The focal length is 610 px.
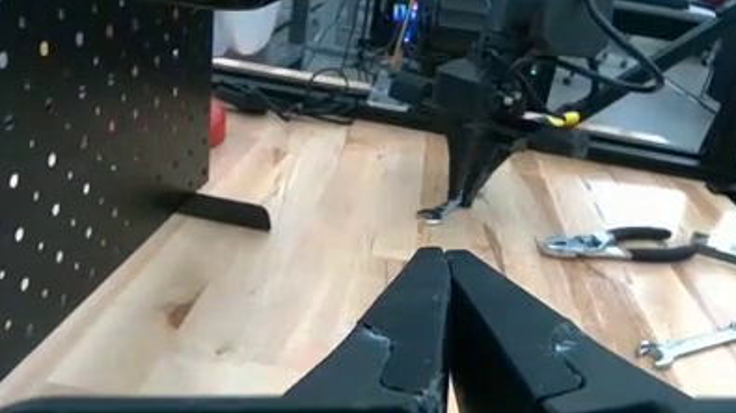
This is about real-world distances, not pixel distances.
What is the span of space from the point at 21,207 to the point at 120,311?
107 mm

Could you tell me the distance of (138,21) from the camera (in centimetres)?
34.1

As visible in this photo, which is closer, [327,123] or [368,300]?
[368,300]

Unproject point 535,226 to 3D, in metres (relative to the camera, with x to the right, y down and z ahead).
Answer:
(0.155, 0.017, 0.553)

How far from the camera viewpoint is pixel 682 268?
1.701ft

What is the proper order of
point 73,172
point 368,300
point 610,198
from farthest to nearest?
point 610,198
point 368,300
point 73,172

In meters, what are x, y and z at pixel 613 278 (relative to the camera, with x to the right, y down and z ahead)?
(0.200, 0.058, 0.485)

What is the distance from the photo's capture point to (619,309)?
441 mm

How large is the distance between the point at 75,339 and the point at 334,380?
31.7 centimetres

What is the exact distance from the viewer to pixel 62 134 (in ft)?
0.954

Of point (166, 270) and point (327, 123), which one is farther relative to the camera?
point (327, 123)

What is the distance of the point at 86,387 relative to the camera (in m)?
0.304

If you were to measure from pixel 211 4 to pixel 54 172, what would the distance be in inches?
7.30

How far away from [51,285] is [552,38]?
0.362 metres

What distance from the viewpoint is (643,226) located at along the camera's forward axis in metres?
0.594

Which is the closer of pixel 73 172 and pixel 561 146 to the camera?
pixel 73 172

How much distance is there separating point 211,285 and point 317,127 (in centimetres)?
34.6

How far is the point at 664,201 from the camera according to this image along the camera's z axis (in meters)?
0.665

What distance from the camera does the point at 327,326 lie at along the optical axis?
0.376 metres

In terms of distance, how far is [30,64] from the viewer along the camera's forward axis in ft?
0.838

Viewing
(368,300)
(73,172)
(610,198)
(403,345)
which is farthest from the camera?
(610,198)

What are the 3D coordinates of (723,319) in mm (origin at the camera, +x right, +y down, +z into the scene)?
(271, 86, 450)

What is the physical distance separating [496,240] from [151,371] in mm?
299
